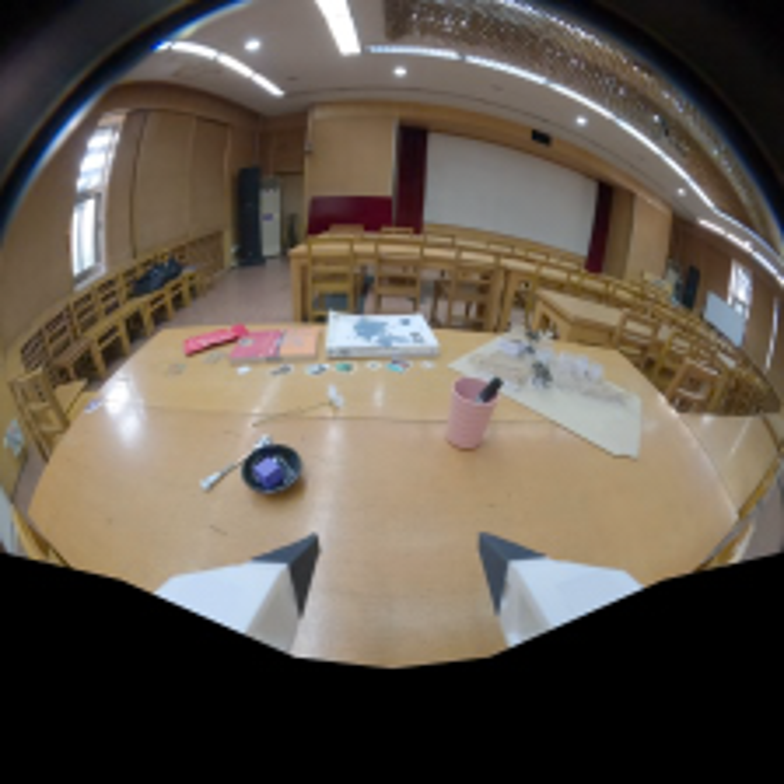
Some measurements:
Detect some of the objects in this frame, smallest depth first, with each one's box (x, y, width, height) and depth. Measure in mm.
purple cube: [252, 458, 32, 32], 385 mm
black bowl: [242, 444, 59, 50], 443 mm
pink cup: [448, 378, 49, 70], 472 mm
pink book: [231, 329, 53, 35], 740 mm
red packet: [186, 326, 62, 31], 795 mm
wooden chair: [612, 312, 46, 59], 1273 mm
wooden chair: [304, 242, 53, 80], 2209 mm
wooden chair: [374, 252, 46, 63], 2607 mm
wooden chair: [430, 256, 67, 73], 2656 mm
black speaker: [238, 168, 24, 98], 4420 mm
white projector screen: [424, 133, 174, 123], 5121 mm

